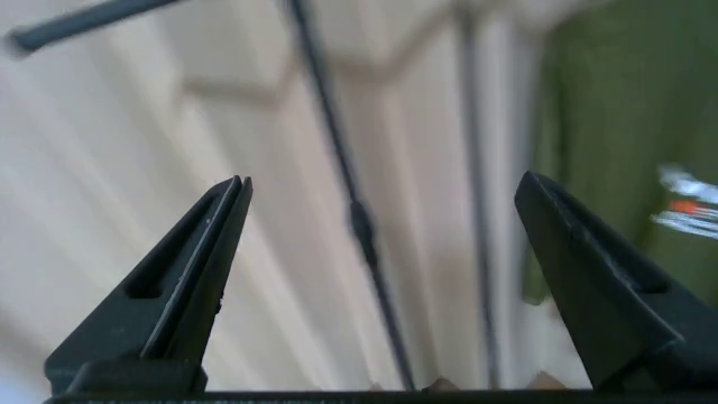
### Estimate how far from the lens the spot at pixel (622, 71) is.
Approx. 16.7 inches.

### Hey, which is nearer the camera, the spot at pixel (396, 264) or the spot at pixel (506, 42)?
The spot at pixel (506, 42).

### What's the spatial distance between the spot at pixel (649, 182) and the spot at pixel (622, 71)?
Approx. 5.8 inches.

### nearer the camera? the spot at pixel (609, 27) or the spot at pixel (123, 232)
The spot at pixel (609, 27).

### what depth is the spot at pixel (324, 49) at
Approx. 19.2 inches.

### If I'm looking through this camera, how far away is the spot at pixel (649, 182)?
Approx. 18.1 inches.

### What is the distance between the spot at pixel (396, 264) and the spot at pixel (609, 27), measured point to point?
Approx. 21.0 inches.

### what's the real distance the spot at pixel (324, 49) to the spot at pixel (506, 42)
Approx. 9.5 inches.

